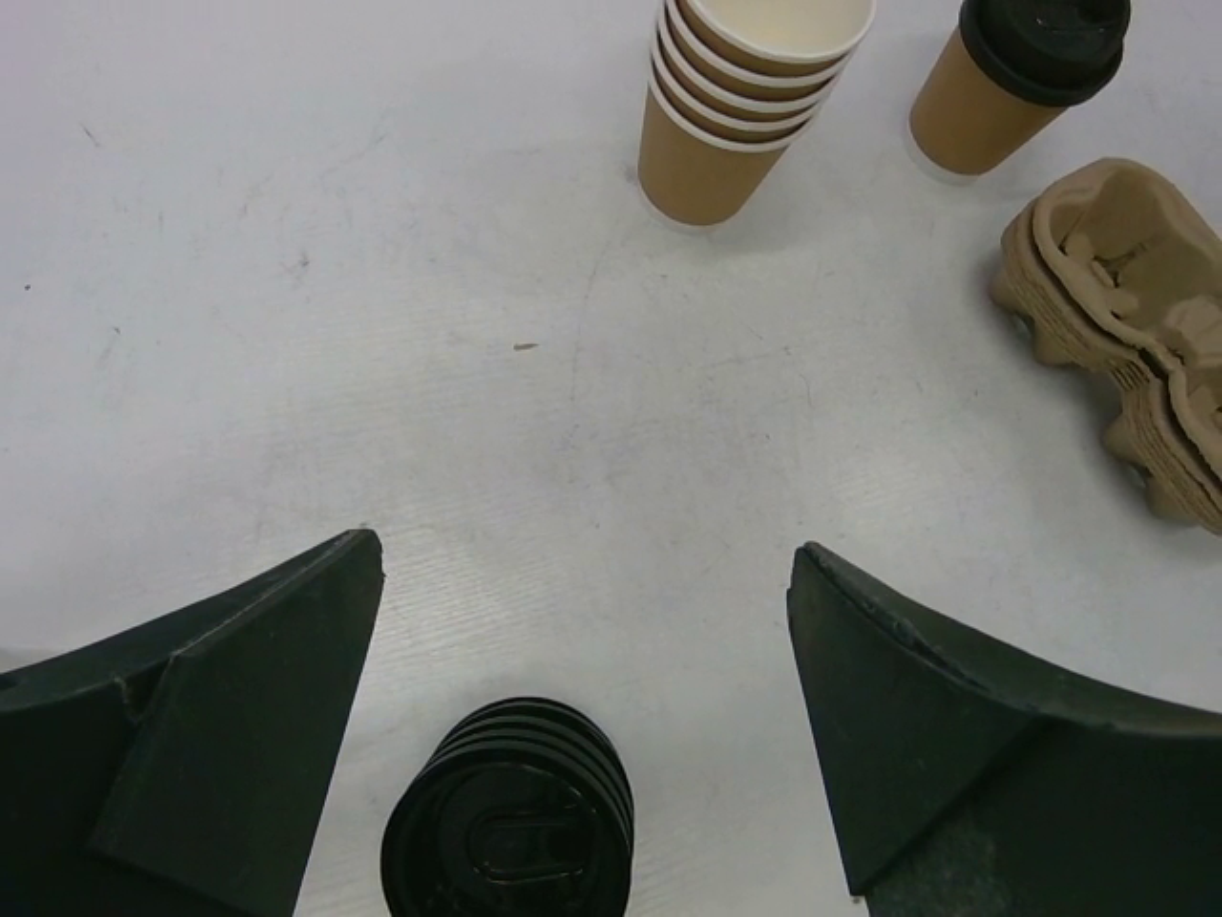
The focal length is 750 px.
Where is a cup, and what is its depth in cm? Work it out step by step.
Pixel: (1020, 62)
Edge pixels: (923, 87), (1100, 87)
Span in pixels = 1100 - 923 = 177 px
True span ≈ 9.2 cm
Distance from the camera = focal length × true span / span in pixels = 750 × 9.2 / 177 = 39.0 cm
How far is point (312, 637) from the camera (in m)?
0.116
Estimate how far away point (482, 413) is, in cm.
38.5
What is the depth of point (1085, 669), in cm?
39.6
